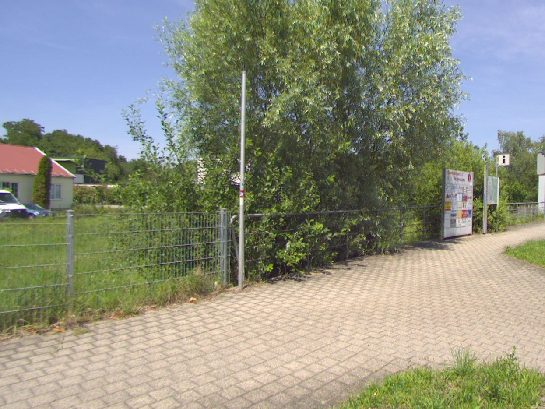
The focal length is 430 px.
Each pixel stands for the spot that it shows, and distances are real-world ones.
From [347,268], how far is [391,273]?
32.1 inches

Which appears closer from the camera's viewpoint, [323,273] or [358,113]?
[323,273]

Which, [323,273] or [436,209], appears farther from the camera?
[436,209]

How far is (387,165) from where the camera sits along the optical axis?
10.7 metres

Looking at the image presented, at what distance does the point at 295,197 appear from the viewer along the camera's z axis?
8286 mm

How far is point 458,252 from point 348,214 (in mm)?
2989

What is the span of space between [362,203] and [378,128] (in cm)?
190

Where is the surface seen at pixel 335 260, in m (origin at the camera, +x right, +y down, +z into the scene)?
(1.29, 1.12, 8.85)

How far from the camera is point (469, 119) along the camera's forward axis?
11027 millimetres

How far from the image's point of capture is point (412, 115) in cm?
880

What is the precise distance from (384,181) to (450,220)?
3492mm

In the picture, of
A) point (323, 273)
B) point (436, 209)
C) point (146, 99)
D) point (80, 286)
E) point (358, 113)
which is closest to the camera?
point (323, 273)

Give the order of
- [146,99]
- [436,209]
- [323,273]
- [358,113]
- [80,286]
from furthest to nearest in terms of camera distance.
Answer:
[436,209] → [80,286] → [358,113] → [146,99] → [323,273]

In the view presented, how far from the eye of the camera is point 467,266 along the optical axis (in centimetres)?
823

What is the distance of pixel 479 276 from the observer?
7.42 m

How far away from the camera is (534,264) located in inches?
334

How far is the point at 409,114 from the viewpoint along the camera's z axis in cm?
887

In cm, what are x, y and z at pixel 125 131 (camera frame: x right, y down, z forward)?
(-272, -132, 853)

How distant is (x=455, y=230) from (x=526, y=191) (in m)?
40.4

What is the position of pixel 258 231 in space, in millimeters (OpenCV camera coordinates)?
(-213, 429, 7102)

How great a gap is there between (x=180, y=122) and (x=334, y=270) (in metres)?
4.12

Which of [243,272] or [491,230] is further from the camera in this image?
[491,230]

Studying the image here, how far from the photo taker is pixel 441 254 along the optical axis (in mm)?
9562
